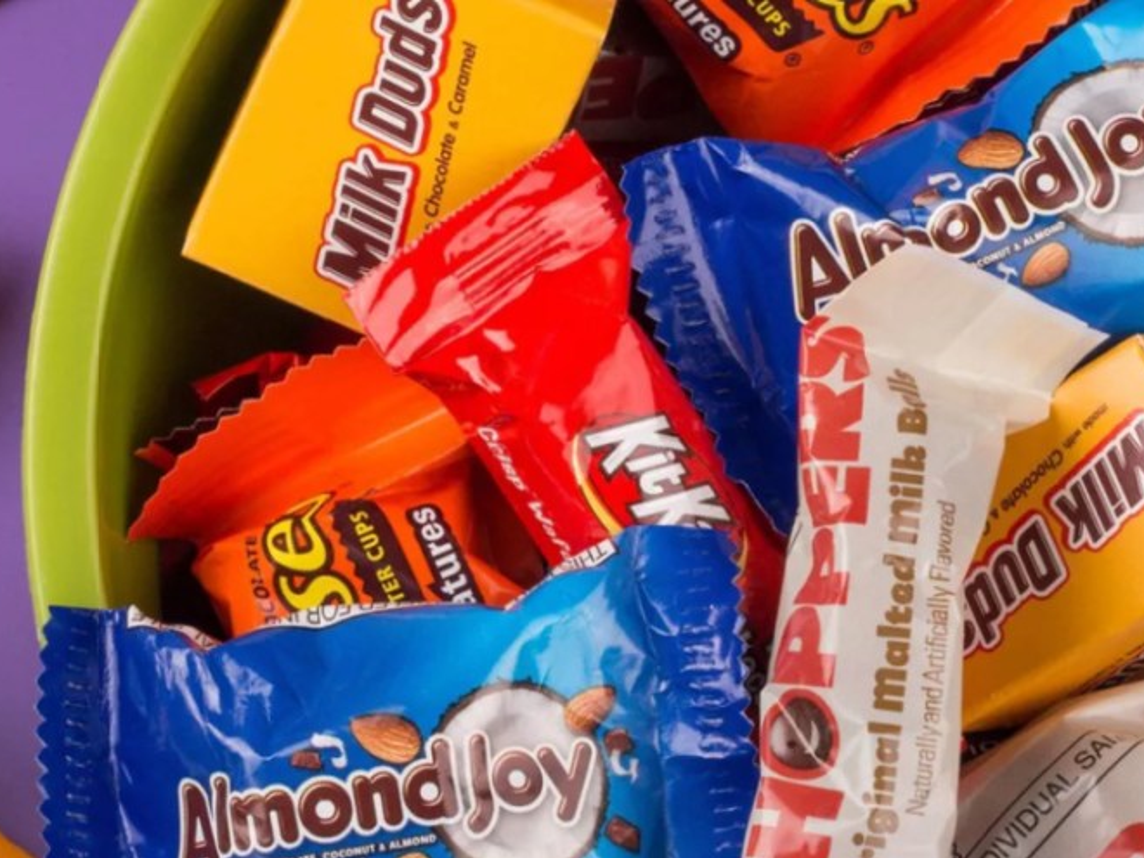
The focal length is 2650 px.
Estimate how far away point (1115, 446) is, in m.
0.291
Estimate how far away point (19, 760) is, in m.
0.349
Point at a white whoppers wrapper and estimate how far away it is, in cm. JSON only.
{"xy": [881, 668], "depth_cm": 27.2}
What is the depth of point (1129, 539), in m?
0.289
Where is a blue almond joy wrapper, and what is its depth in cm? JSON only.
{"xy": [394, 789], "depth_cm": 29.1}
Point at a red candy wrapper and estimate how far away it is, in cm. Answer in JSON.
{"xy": [559, 370], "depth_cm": 29.7}
